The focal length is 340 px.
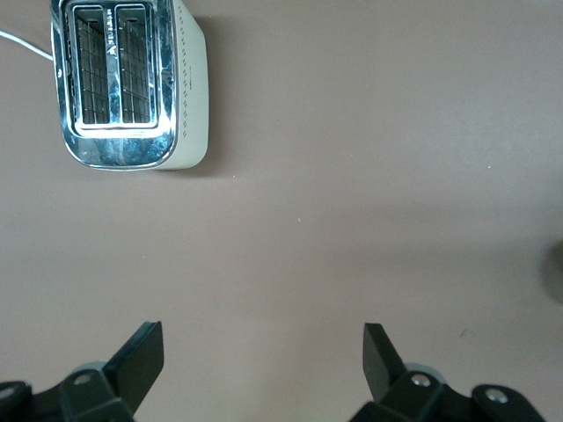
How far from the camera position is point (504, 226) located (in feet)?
1.990

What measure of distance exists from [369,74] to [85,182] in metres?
0.542

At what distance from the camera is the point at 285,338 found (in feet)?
2.132

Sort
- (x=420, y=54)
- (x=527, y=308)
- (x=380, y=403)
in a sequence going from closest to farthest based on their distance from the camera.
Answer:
(x=380, y=403), (x=420, y=54), (x=527, y=308)

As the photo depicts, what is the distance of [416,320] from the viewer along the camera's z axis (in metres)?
0.636

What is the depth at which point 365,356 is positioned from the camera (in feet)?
0.493

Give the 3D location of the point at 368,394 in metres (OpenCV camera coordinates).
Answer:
(0.164, 0.351, 0.661)

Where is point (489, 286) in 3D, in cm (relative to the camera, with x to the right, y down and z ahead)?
(37.8, 13.2, 62.3)

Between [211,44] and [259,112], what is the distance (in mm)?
141

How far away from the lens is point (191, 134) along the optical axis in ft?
1.600

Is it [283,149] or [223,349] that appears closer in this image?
[283,149]

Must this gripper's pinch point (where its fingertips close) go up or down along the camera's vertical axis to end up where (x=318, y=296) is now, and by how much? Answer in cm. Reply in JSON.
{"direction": "down", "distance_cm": 9.1}

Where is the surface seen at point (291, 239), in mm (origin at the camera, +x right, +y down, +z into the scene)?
(13, 45, 623)

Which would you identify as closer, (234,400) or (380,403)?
(380,403)

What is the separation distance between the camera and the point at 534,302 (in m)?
0.624

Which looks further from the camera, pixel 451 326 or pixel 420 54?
pixel 451 326

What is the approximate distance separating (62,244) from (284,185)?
434 mm

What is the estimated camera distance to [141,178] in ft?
2.023

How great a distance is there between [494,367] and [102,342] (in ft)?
2.495

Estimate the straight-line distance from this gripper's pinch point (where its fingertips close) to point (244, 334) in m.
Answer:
0.519

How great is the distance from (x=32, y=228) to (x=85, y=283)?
0.470 feet

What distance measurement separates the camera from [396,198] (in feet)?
1.989

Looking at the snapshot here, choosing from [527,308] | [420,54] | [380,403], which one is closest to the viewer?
[380,403]

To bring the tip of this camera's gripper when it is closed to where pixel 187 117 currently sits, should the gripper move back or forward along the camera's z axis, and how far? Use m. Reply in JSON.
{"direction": "forward", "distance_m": 0.304}

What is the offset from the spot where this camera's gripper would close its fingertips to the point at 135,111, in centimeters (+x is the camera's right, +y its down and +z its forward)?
(-19.0, -20.1, 29.0)

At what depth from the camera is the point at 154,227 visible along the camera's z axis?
62.8 cm

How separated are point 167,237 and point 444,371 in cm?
58.4
